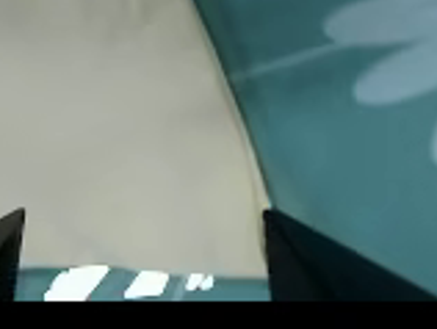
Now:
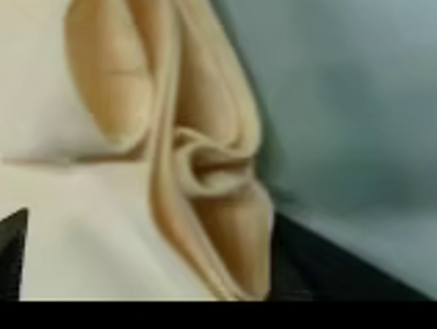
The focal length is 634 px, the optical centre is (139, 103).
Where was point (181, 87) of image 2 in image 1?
out of view
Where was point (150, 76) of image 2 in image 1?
out of view
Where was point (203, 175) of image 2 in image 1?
out of view
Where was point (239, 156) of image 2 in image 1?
out of view
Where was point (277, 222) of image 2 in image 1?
on the gripper
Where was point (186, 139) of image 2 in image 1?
out of view
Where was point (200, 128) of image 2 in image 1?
out of view
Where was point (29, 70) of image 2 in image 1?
out of view
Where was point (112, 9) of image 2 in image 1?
out of view
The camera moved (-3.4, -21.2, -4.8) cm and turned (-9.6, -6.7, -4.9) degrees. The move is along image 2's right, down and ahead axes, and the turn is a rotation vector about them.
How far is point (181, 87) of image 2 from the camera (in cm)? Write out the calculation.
Same point in image 1: out of view, so can't triangulate
Depth ~ 18.4 cm
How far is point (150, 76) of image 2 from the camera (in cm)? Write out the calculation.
Same point in image 1: out of view, so can't triangulate
Depth ~ 18.6 cm
